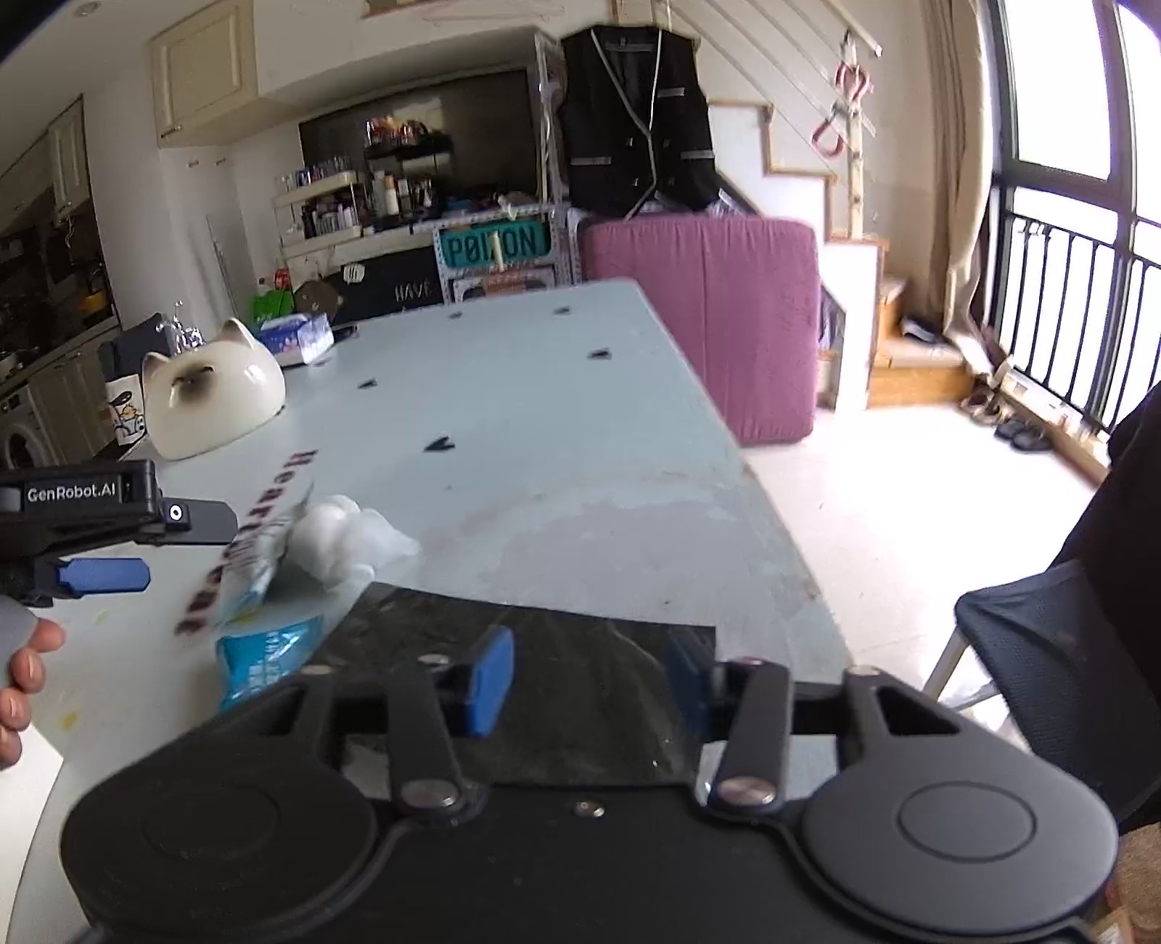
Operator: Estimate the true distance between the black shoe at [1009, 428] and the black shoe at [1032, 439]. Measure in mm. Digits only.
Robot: 112
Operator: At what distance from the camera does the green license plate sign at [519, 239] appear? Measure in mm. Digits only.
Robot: 1567
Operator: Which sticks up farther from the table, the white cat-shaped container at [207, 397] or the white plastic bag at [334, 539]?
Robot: white cat-shaped container
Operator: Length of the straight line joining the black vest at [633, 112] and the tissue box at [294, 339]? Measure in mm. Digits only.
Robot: 1263
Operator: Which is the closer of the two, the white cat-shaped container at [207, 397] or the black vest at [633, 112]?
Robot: white cat-shaped container
